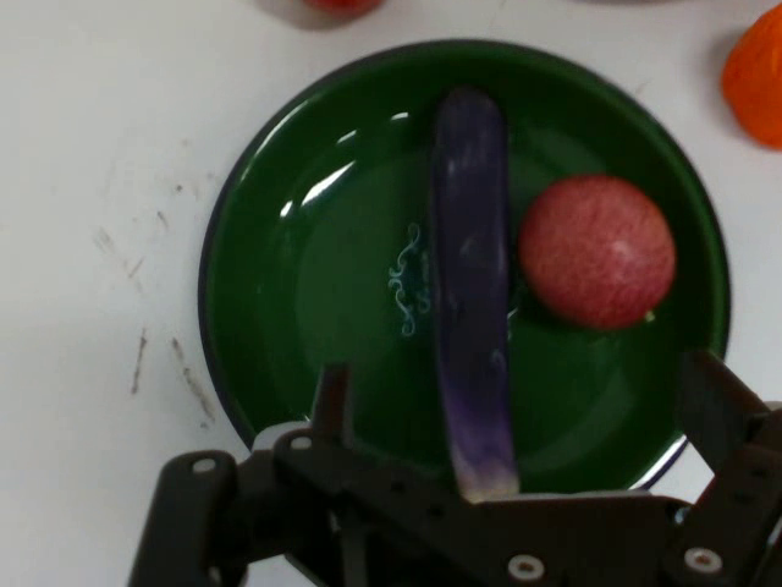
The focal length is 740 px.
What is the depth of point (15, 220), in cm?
36.9
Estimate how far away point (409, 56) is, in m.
0.341
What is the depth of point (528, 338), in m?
0.338
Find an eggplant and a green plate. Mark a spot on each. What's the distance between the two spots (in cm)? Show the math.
Eggplant: pixel (471, 294), depth: about 30.2 cm
Green plate: pixel (306, 268), depth: about 35.1 cm
Gap in the image plane: about 7.4 cm
Depth gap = 35.1 - 30.2 = 4.9 cm
Distance = sqrt(gap in the image plane^2 + depth gap^2) = sqrt(7.4^2 + 4.9^2) = 8.9 cm
